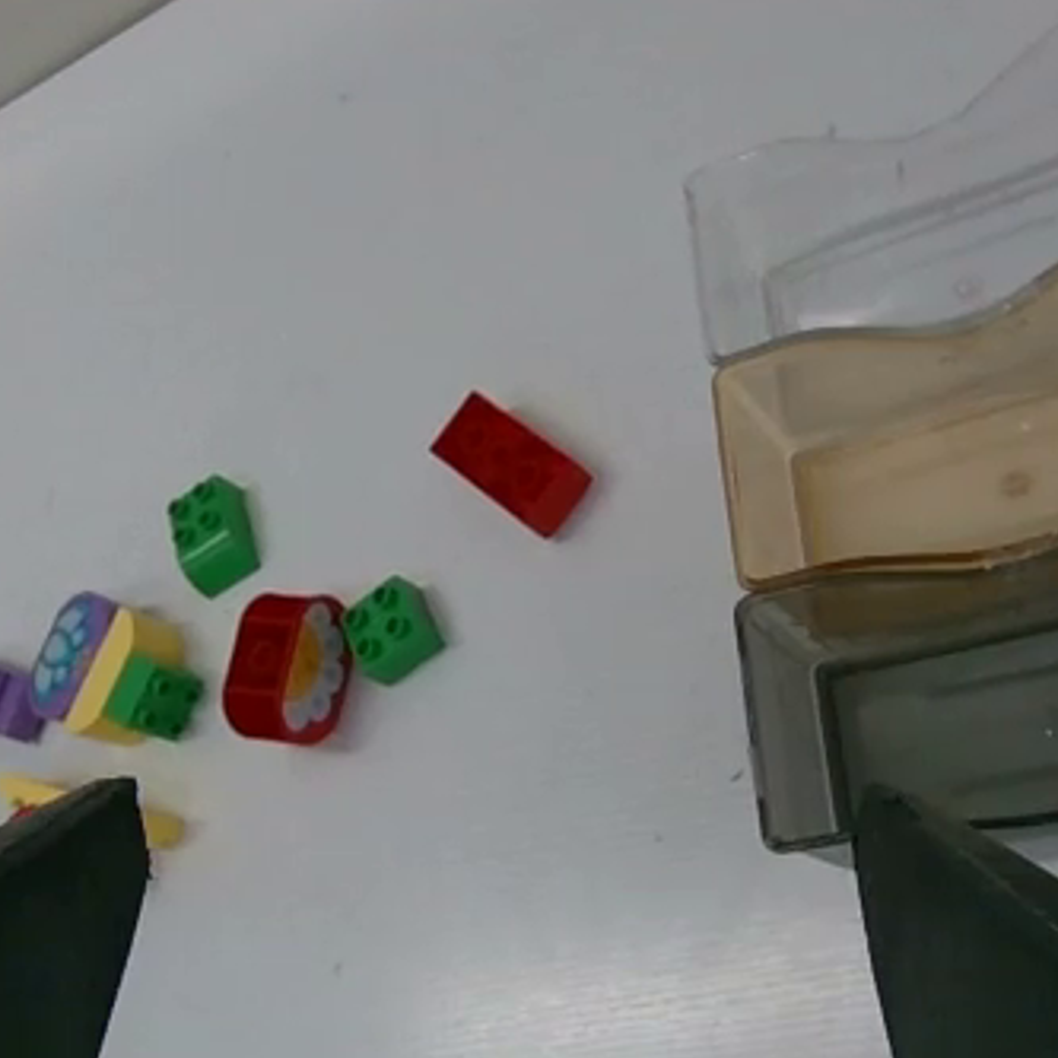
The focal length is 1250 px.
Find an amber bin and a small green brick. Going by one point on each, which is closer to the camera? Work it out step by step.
Amber bin: at (964, 443), depth ≈ 42.8 cm
Small green brick: at (392, 630), depth ≈ 50.1 cm
Compare the depths: 42.8 < 50.1
Closer: amber bin
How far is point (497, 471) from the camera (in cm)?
49.7
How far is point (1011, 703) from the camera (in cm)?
39.8
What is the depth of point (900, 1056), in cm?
13.1
